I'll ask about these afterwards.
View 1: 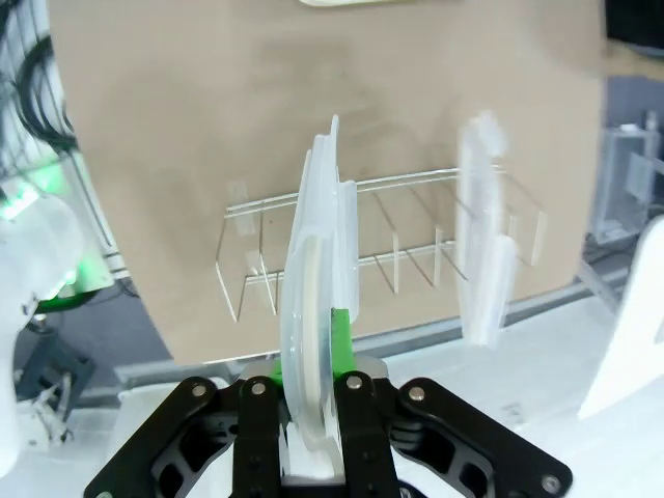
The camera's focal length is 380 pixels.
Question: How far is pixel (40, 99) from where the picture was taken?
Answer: 40.2 centimetres.

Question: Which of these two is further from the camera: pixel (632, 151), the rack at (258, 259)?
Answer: Pixel (632, 151).

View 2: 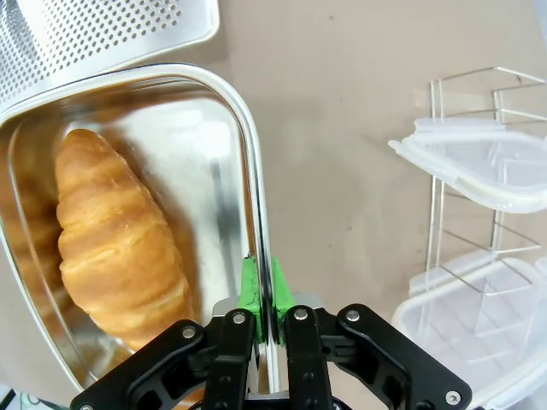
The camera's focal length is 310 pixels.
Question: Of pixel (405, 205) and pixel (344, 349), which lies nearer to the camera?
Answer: Pixel (344, 349).

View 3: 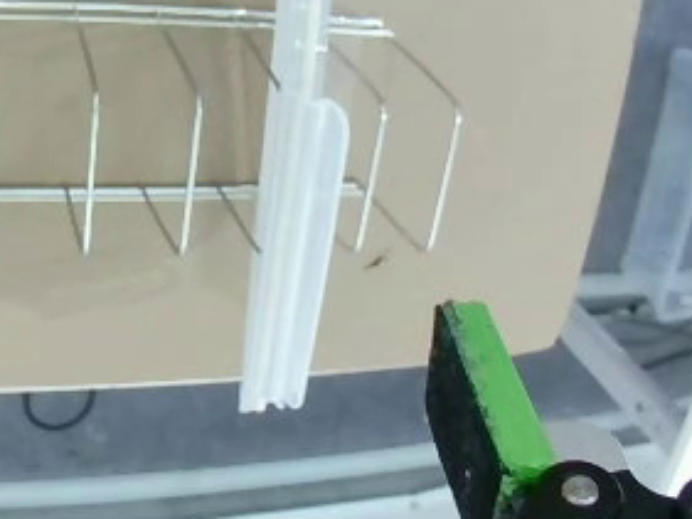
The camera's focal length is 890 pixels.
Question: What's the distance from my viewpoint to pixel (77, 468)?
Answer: 163.0 centimetres.

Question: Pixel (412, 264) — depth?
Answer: 48.6 centimetres.

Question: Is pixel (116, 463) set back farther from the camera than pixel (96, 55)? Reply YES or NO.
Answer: YES.

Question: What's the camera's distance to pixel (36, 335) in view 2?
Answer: 34.1 centimetres.

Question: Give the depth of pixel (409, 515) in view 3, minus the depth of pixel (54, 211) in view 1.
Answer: 141.2 centimetres.

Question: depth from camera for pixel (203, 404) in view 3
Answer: 165.4 centimetres.

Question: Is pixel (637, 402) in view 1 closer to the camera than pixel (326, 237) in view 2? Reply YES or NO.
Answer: NO.

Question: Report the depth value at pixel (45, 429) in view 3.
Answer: 157.7 centimetres.

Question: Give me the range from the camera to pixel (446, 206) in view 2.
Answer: 29.2 centimetres.

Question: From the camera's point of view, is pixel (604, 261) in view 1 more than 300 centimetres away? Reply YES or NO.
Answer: NO.

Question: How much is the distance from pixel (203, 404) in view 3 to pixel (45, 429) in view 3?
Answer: 29.8 centimetres.

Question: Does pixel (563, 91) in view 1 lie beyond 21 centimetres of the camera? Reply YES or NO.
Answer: YES.

